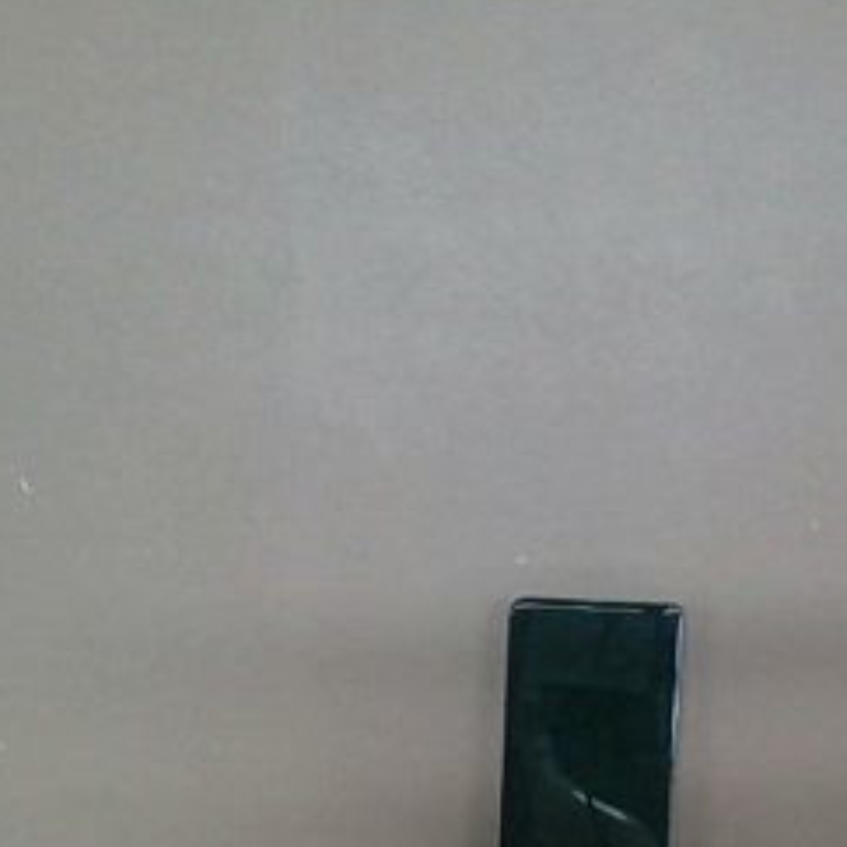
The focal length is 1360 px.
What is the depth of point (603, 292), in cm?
55.0
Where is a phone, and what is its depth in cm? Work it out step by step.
Location: (593, 680)
Endpoints: (505, 780), (670, 787)
Size in the image = sqrt((670 - 505)^2 + (787 - 780)^2) = 165 px
Physical size ≈ 6.9 cm
Distance from the camera = focal length * physical size / size in the image = 1360 * 6.9 / 165 = 56.9 cm
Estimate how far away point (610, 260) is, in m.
0.548
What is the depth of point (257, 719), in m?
0.581
